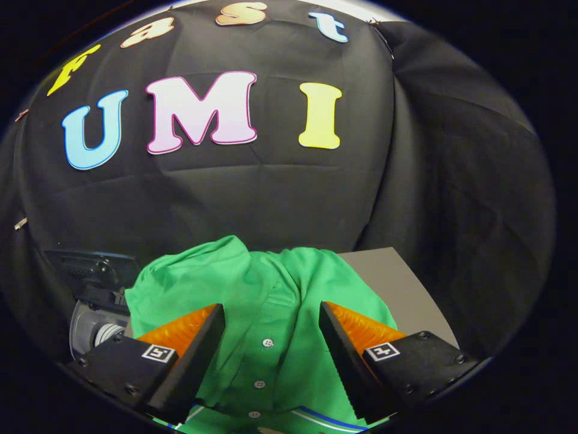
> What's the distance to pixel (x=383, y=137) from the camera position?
That's 26.2 inches.
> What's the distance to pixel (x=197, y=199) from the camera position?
That's 23.9 inches.
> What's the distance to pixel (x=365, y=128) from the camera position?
That's 25.1 inches.
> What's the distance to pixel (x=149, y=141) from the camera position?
That's 18.3 inches.
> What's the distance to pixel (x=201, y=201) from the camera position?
That's 24.2 inches.
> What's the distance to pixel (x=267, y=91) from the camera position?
That's 19.9 inches.
